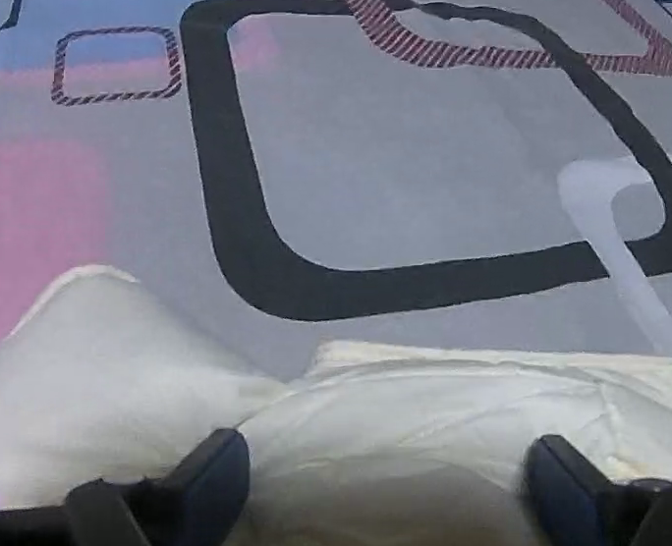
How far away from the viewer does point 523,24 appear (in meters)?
0.458

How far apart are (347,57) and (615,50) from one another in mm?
209

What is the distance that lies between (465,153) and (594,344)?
114 mm

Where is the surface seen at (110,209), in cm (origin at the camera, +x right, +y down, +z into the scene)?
(-8.4, -2.4, 26.3)

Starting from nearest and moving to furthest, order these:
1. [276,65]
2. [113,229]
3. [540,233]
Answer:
[113,229] < [540,233] < [276,65]

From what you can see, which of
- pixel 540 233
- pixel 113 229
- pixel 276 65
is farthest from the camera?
pixel 276 65

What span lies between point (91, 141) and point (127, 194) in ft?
0.122

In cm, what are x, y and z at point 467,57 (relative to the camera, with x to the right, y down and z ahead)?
(7.4, -12.4, 40.2)

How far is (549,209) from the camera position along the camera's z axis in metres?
0.312

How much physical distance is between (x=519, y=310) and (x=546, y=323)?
0.45 inches

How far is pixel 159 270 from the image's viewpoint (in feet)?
0.809

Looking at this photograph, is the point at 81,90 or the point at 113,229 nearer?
the point at 113,229

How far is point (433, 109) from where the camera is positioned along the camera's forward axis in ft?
1.156

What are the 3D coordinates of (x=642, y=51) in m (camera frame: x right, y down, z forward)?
(0.215, -0.160, 0.471)

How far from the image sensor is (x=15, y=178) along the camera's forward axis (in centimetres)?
26.5

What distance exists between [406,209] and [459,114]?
8.8cm

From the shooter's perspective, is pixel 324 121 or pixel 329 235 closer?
pixel 329 235

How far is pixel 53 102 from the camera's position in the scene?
303 mm

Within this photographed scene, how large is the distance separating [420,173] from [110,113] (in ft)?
0.454

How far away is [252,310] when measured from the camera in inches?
9.56

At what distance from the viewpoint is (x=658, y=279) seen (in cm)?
29.3

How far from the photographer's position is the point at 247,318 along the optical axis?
0.240 meters

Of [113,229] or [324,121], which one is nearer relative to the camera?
[113,229]
